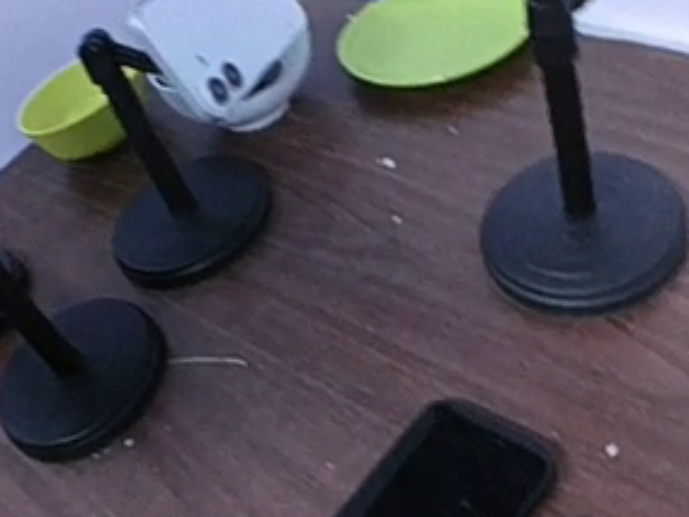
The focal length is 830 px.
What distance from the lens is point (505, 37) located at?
22.35 inches

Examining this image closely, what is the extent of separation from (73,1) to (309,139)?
358mm

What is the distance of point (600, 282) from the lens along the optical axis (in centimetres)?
38.8

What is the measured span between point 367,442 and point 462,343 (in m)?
0.070

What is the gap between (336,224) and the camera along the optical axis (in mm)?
501

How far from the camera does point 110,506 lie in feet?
1.325

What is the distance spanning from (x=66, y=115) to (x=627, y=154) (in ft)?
1.530

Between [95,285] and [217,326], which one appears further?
[95,285]

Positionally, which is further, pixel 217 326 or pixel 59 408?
pixel 217 326

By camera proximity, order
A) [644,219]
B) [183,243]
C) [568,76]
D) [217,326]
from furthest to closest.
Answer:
[183,243]
[217,326]
[644,219]
[568,76]

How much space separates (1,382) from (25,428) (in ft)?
0.162

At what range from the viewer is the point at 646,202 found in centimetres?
41.0

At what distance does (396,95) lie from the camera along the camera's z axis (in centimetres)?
57.9

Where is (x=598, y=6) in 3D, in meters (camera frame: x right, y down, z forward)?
(0.189, -0.191, 0.580)

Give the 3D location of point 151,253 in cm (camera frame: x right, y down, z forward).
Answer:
(-12.3, -0.4, 51.5)

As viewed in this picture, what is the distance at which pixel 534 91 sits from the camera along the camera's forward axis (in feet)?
1.762

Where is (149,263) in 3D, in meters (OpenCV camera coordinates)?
(-0.123, 0.003, 0.510)

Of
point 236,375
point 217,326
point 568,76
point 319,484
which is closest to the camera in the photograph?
point 568,76

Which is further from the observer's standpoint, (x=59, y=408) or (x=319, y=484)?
(x=59, y=408)

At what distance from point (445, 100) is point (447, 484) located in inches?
11.64

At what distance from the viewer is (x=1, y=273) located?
0.407 meters

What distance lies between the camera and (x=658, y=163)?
45.3 cm

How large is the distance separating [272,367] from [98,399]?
101mm
